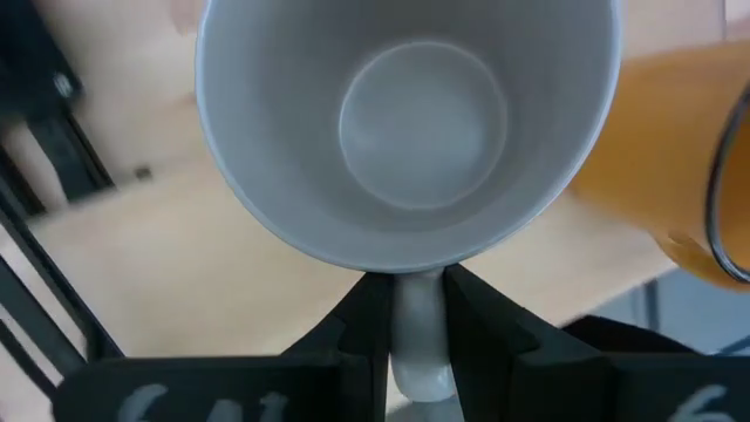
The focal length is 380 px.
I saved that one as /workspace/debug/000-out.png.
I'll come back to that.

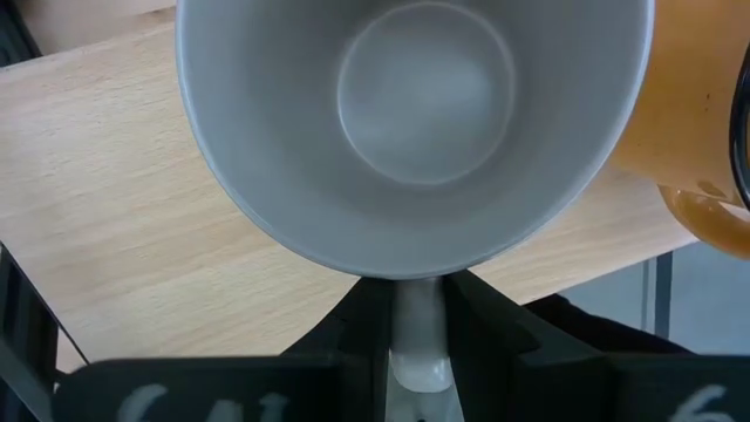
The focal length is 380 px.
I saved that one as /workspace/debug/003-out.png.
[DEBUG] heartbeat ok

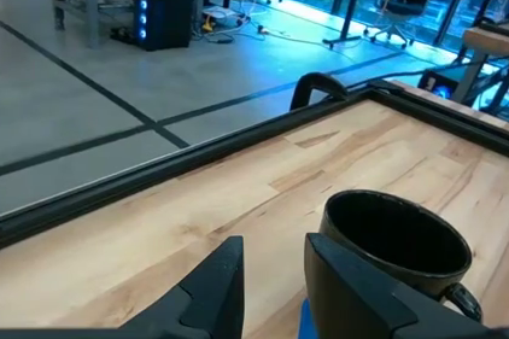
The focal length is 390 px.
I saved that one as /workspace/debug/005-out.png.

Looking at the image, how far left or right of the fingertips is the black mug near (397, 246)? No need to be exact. 132 mm right.
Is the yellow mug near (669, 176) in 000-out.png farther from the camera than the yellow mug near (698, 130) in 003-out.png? Yes.
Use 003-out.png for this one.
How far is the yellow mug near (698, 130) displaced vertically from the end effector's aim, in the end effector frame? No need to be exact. 39 mm up.
